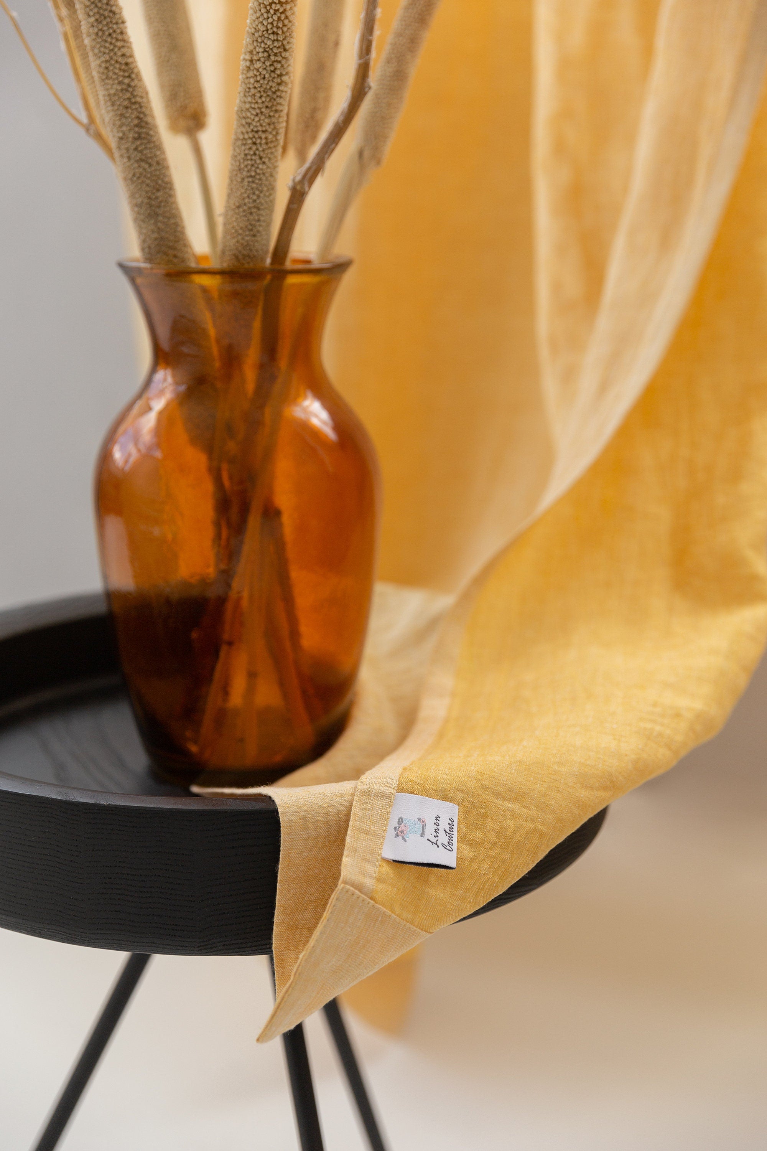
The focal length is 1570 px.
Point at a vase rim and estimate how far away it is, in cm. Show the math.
Position in the image: (242, 273)
Endpoints: (122, 271), (352, 261)
Size in pixels = √((352 − 122)² + (271 − 261)²) = 230 px
Real size ≈ 8.9 cm
Distance = focal length × real size ÷ size in pixels = 1570 × 8.9 ÷ 230 = 60.8 cm
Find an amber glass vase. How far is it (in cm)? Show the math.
Position in the image: (239, 524)
Endpoints: (235, 275), (239, 782)
Size in pixels = √((239 − 235)² + (782 − 275)²) = 507 px
Real size ≈ 20.6 cm
Distance = focal length × real size ÷ size in pixels = 1570 × 20.6 ÷ 507 = 63.8 cm
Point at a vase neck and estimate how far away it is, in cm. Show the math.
Position in the image: (234, 314)
Endpoints: (146, 319), (328, 307)
Size in pixels = √((328 − 146)² + (319 − 307)²) = 182 px
Real size ≈ 7.2 cm
Distance = focal length × real size ÷ size in pixels = 1570 × 7.2 ÷ 182 = 62.1 cm
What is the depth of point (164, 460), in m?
0.625
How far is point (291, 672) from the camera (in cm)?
66.4
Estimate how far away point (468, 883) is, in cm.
58.1
